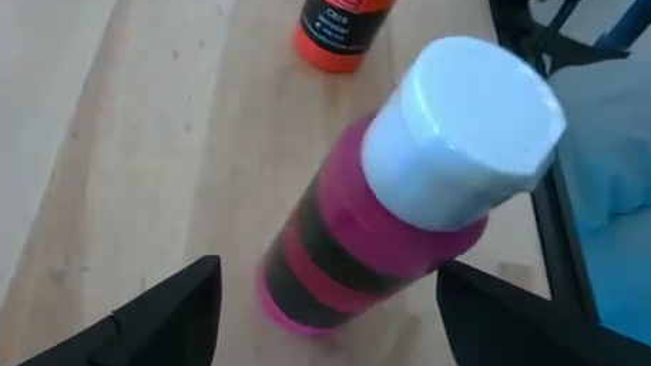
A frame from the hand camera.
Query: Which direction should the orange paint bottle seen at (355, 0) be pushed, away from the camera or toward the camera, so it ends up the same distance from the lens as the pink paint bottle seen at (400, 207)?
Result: toward the camera
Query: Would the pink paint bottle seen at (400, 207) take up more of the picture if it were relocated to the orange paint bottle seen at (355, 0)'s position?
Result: no
